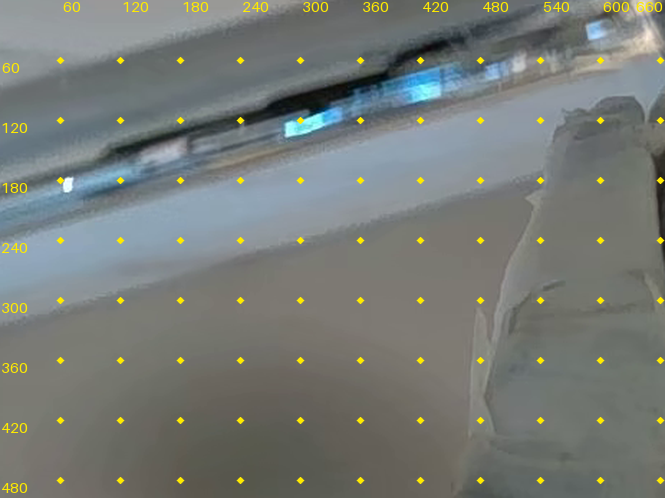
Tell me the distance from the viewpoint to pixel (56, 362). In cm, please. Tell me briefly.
Close to 57.2 centimeters.
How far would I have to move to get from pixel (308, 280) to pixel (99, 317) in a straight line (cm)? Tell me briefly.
Somewhere around 11.9 centimeters.
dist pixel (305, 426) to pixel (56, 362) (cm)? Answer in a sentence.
I get 14.4 centimeters.
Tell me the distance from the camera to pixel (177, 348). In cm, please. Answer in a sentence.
It's 56.0 centimeters away.
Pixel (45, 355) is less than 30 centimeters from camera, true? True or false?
False.
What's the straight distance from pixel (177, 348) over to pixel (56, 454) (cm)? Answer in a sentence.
I get 8.6 centimeters.
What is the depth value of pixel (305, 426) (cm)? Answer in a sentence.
Pixel (305, 426) sits about 54.0 centimeters away.
